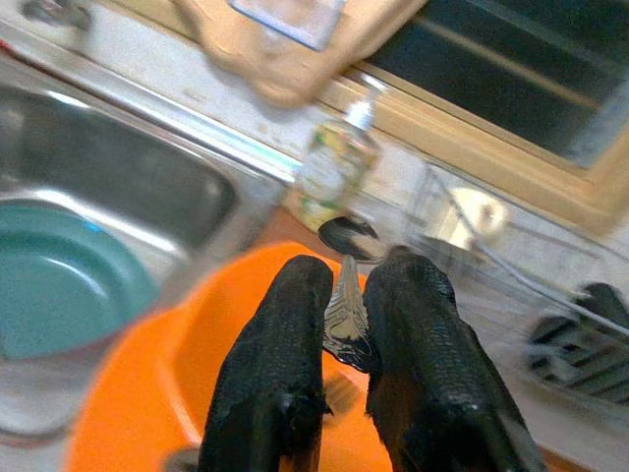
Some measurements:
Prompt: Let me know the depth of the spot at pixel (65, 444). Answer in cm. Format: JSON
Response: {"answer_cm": 18.1}

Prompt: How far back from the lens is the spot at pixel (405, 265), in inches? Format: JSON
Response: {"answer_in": 3.4}

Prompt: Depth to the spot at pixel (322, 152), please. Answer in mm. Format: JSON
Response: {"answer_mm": 450}

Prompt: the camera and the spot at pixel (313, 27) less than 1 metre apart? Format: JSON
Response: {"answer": true}

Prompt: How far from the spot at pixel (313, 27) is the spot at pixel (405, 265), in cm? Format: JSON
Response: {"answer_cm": 46.5}

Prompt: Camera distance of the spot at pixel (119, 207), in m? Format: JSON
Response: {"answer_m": 0.537}

